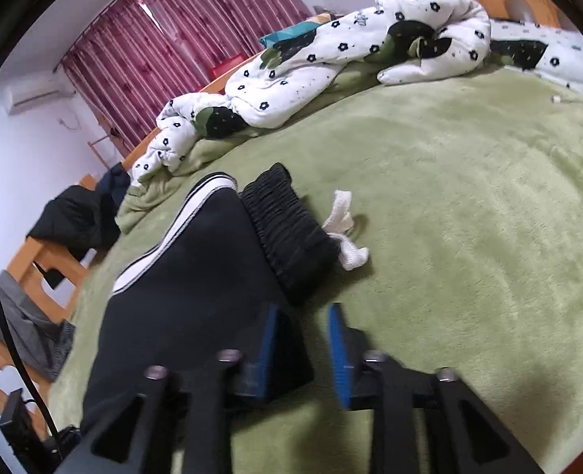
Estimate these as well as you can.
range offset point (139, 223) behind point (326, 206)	59.4 centimetres
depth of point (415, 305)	12.6 centimetres
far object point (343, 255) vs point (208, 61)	point (208, 61)
